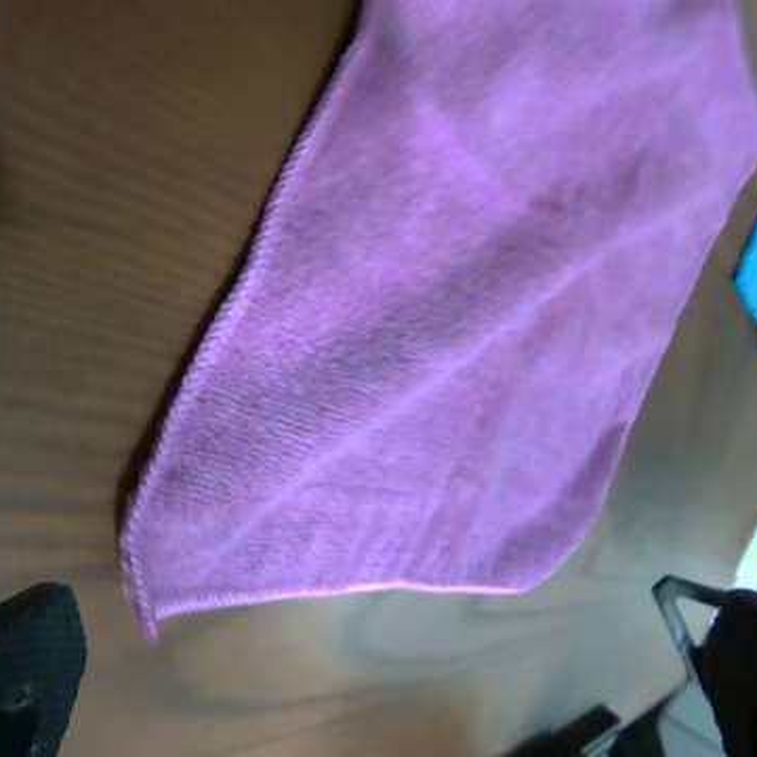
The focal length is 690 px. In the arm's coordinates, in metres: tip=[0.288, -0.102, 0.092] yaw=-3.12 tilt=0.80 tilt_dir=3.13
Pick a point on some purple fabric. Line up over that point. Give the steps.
Purple fabric: pixel (524, 156)
Going straight down, the gripper lands at: (65, 379)
Error right in the image ~ 0.175 m
Error up in the image ~ 0.030 m
Image right, in the arm's axes = (cos(yaw), sin(yaw)) = (cos(-3.12), sin(-3.12)) = (-1.000, -0.022)
Image up, in the arm's axes = (-sin(yaw), cos(yaw)) = (0.022, -1.000)
Move = error right * image right + error up * image up = 0.175 * (-1.000, -0.022) + 0.030 * (0.022, -1.000) = (-0.174, -0.034) m
Goal = tip + move = (0.288, -0.102) + (-0.174, -0.034) = (0.114, -0.136) m
Length of the move = sqrt((-0.174)**2 + (-0.034)**2) = 0.177 m
Lined up to begin with (within 0.02 m)? 0.177 >= 0.02, so no
